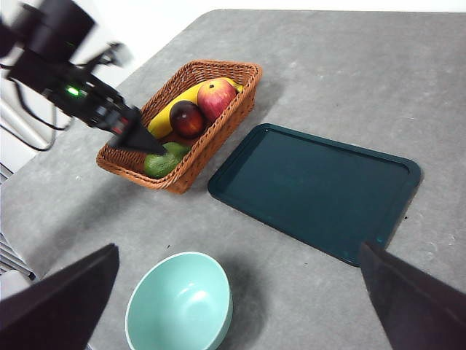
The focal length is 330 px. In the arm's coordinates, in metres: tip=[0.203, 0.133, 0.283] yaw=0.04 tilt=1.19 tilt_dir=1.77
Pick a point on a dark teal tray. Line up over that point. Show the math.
Dark teal tray: at (333, 195)
Going straight down, the gripper lands: below the picture
Gap right in the picture ≈ 0.042 m
Gap up in the picture ≈ 0.223 m
Picture right, in the arm's axes = (cos(yaw), sin(yaw)) = (cos(0.04), sin(0.04)) = (0.999, 0.040)
Picture up, in the arm's axes = (-sin(yaw), cos(yaw)) = (-0.040, 0.999)
Move = gap right · picture right + gap up · picture up = 0.042 · (0.999, 0.040) + 0.223 · (-0.040, 0.999) = (0.033, 0.224) m
Target = tip + move = (0.203, 0.133) + (0.033, 0.224) = (0.236, 0.357) m
Length of the move = √(0.033² + 0.224²) = 0.226 m
Lined up before moving (within 0.02 m)? 0.226 ≥ 0.02, so no
